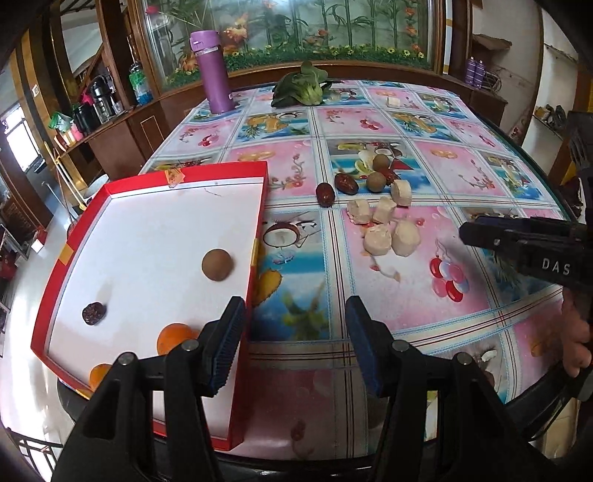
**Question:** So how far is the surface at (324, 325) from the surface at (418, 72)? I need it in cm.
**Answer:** I get 155.8 cm.

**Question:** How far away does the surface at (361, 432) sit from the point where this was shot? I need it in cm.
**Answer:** 10.2 cm from the camera.

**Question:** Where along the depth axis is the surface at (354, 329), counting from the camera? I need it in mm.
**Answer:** It's about 98 mm away.

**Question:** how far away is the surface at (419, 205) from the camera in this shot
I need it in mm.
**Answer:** It's 219 mm away.

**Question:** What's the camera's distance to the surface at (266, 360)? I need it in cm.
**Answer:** Around 14.2 cm.

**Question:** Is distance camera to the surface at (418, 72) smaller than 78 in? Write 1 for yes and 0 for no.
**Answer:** 1

